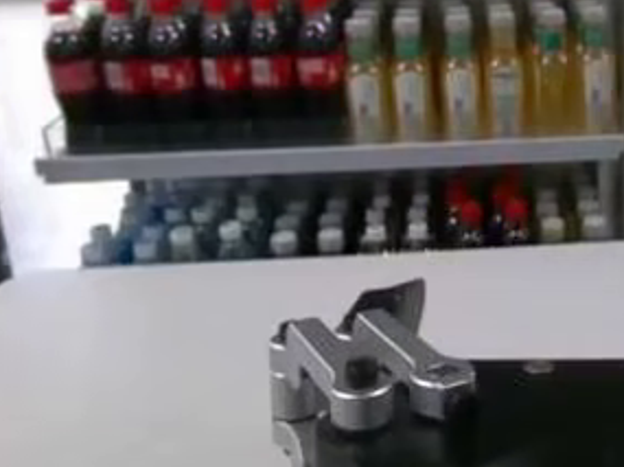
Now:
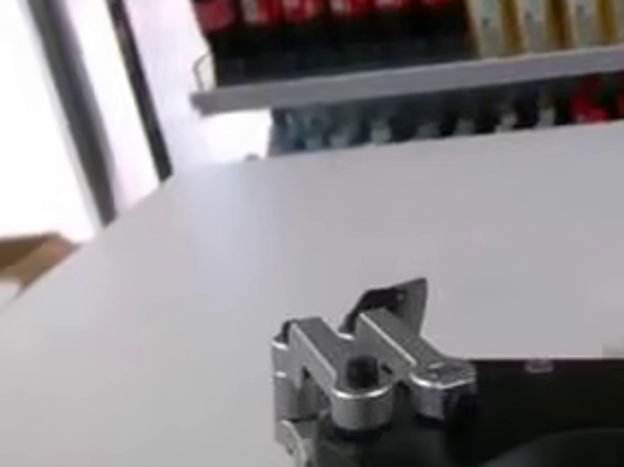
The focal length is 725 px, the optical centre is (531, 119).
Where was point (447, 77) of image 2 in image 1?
[320, 160]
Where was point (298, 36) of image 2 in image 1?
[165, 107]
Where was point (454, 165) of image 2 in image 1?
[311, 293]
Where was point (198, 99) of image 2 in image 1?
[44, 165]
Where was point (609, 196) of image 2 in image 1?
[462, 341]
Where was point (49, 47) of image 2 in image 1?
out of view
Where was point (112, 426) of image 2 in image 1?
out of view
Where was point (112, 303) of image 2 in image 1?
out of view
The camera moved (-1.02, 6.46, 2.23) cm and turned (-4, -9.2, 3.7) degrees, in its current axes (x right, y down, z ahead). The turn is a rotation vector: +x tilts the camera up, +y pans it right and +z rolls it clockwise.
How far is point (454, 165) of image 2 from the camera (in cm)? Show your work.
Match in image 1: (311, 293)
Lens distortion: small
Corrected for the turn = (311, 293) rotated by (4, 9.2, -3.7) degrees = (445, 245)
Disparity in y = 245 - 165 = 80 px
Pixels from centre = 245 - 119 = 126 px
Depth = (focal length × move down - pixels from centre × move ahead) / disparity = (725 × 6.46 - 126 × 2.23) / 80 = (4683.5 - 280.98) / 80 = 4402.52 / 80 = 55.0 cm
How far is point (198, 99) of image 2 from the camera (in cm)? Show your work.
Match in image 1: (44, 165)
Lens distortion: too large to triangulate
Estimated depth ≈ 115.0 cm
